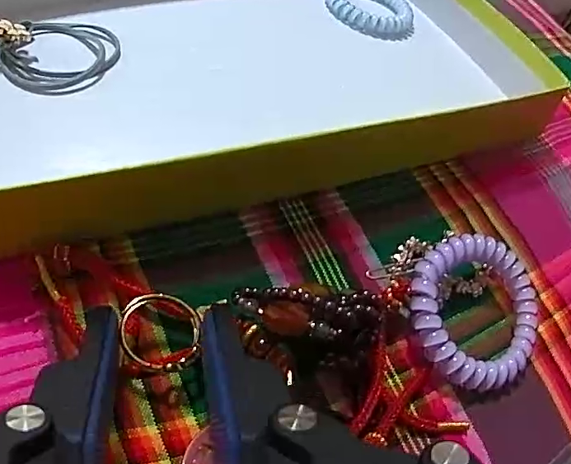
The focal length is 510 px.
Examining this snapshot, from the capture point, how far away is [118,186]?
0.129m

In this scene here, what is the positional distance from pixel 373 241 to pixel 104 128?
105 millimetres

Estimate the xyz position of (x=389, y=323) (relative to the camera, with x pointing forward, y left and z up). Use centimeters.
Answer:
(15.8, -3.4, -2.9)

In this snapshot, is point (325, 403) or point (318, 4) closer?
point (325, 403)

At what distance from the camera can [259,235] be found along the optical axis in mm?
165

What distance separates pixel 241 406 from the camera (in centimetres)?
8.5

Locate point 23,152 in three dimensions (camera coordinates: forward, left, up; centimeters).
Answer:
(15.9, 9.1, 2.8)

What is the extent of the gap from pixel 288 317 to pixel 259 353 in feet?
0.042

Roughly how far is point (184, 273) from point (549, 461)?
0.453 ft

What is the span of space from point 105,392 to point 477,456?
0.113 m

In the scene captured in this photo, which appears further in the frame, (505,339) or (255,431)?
(505,339)

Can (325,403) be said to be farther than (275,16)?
No

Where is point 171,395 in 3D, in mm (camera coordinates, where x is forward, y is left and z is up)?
(128, 29, -44)

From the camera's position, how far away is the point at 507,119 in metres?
0.202

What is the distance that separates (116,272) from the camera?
0.470 feet

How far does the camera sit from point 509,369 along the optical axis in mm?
150

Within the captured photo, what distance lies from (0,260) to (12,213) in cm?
2.5

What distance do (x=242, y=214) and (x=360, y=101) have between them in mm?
84

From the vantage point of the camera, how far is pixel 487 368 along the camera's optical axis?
147 mm

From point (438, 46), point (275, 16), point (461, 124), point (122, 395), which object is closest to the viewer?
point (122, 395)

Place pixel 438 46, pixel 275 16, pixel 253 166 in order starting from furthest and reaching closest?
pixel 438 46
pixel 275 16
pixel 253 166

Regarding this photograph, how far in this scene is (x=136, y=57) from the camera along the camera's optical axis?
0.657 feet

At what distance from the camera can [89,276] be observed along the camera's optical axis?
0.140m
